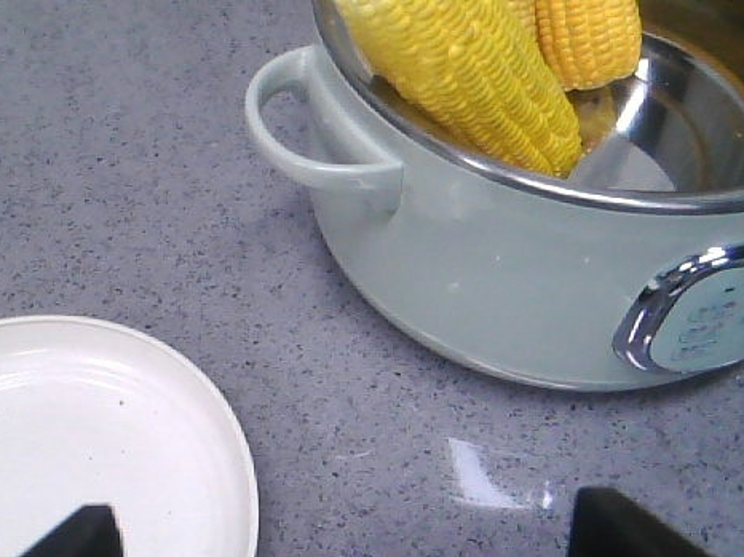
> If you covered the half of the photo that doesn't show the white plate located at (5,423), which half would stay visible, left or right?
Left
> Would pulling the white plate located at (5,423) to the left bring it closer to the centre of the photo?
No
